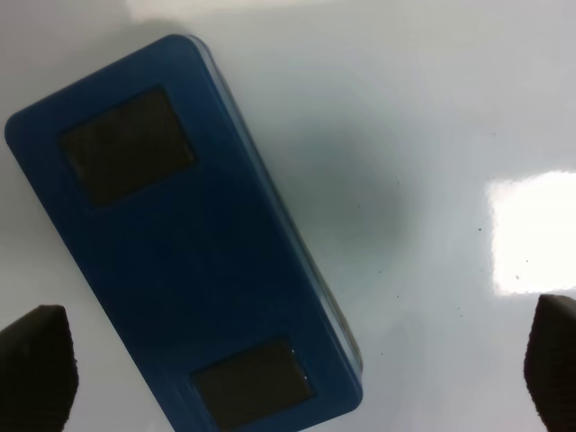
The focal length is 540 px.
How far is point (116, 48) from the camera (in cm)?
15.8
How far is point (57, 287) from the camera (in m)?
0.17
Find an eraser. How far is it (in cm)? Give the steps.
Location: (185, 233)
Opposite edges: (100, 304), (285, 210)
Apparent span = √((285 − 100)² + (304 − 210)²) = 208 px
Actual span ≈ 5.7 cm
Depth = focal length × actual span / apparent span = 540 × 5.7 / 208 = 14.8 cm
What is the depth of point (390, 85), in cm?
15.4
